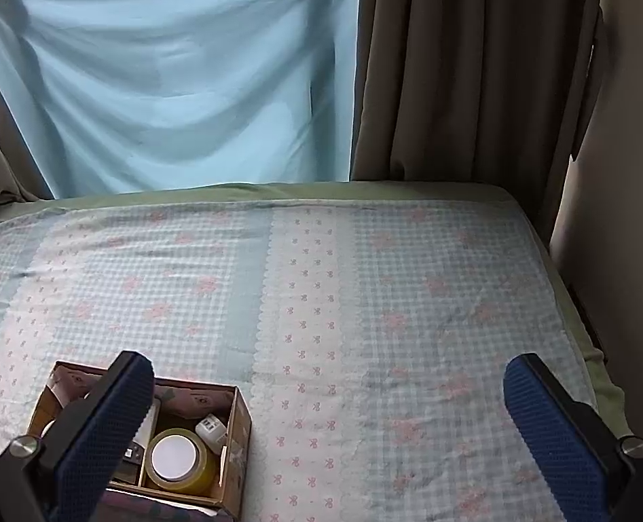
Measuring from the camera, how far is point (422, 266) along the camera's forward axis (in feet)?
2.603

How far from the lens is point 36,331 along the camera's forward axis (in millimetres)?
700

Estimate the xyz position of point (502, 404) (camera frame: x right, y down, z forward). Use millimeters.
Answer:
(279, 225, 574)

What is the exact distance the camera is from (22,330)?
0.703 metres

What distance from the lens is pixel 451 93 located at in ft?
2.872

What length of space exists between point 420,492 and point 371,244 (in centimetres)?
49.5

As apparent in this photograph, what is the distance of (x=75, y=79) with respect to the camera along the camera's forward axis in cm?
100.9

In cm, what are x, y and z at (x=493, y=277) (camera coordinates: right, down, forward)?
(33.5, 3.5, 76.0)

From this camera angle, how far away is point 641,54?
0.556 metres

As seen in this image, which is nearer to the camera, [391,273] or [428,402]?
[428,402]

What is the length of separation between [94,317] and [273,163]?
70.4 centimetres

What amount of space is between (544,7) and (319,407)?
907 mm

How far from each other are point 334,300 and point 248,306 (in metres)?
0.155

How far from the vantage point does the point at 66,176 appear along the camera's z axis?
1250 millimetres

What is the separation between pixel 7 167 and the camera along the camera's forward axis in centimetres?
99.4

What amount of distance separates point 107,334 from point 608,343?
1060 millimetres

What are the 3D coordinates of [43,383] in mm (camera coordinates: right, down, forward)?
(-508, 233, 616)

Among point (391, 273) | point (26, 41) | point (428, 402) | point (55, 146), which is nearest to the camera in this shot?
point (428, 402)

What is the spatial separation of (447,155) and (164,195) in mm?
722

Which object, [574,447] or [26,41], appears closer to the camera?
[574,447]

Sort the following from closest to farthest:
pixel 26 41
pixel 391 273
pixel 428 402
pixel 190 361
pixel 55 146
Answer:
1. pixel 428 402
2. pixel 190 361
3. pixel 391 273
4. pixel 26 41
5. pixel 55 146

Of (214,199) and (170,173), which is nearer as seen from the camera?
(214,199)

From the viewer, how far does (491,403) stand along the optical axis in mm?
578
